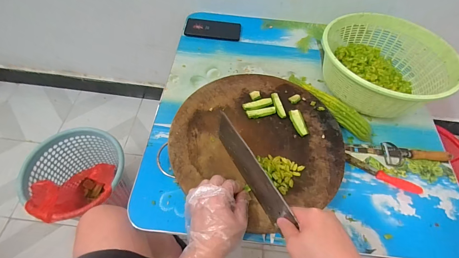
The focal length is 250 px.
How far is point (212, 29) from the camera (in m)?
0.740
